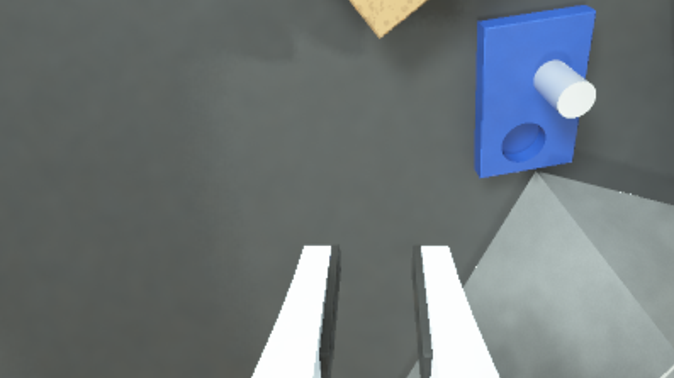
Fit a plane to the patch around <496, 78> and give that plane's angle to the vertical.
Around 90 degrees

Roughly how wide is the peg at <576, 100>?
Around 1.4 centimetres

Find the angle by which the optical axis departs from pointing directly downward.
Around 36 degrees

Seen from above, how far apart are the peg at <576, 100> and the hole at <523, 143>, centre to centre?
Around 2.9 centimetres

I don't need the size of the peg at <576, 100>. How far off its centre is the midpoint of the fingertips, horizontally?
Around 8.1 centimetres

